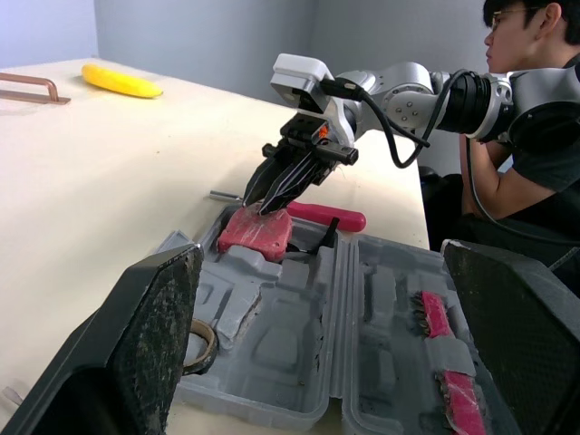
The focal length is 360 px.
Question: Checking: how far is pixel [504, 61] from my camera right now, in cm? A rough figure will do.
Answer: Around 83 cm.

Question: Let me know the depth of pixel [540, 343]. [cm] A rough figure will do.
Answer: Roughly 6 cm.

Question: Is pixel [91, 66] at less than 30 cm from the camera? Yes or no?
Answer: No.

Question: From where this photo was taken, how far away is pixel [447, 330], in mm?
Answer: About 257 mm from the camera.

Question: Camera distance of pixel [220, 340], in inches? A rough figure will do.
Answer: About 9 in from the camera.

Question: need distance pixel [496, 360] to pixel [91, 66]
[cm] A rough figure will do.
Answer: About 74 cm.

